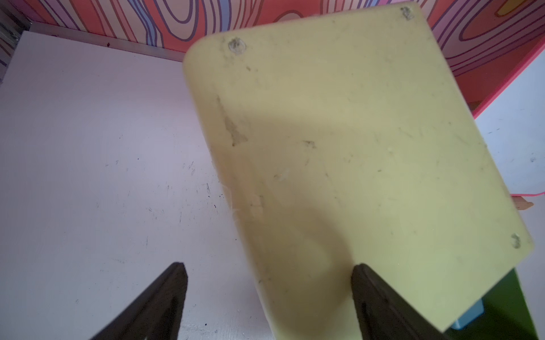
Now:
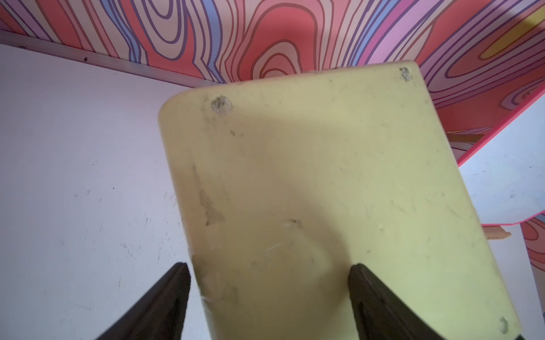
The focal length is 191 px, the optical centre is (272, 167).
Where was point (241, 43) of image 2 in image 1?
[249, 18]
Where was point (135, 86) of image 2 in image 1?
[153, 67]
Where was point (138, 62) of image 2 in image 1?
[154, 45]
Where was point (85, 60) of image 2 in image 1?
[108, 45]
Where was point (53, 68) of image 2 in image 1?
[81, 53]
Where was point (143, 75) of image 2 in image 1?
[160, 56]
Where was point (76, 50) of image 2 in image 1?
[99, 36]
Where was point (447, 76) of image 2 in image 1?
[461, 38]
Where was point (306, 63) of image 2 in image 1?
hidden
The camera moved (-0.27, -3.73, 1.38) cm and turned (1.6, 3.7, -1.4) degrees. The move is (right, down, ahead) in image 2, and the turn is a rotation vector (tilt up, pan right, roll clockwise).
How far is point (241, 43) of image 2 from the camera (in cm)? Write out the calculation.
Same point in image 1: (249, 18)
Lens distortion: small, but non-square pixels can throw off triangulation
Depth ≈ 29.3 cm
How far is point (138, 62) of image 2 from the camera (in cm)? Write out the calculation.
Same point in image 1: (154, 45)
Lens distortion: small, but non-square pixels can throw off triangulation
Depth ≈ 33.1 cm
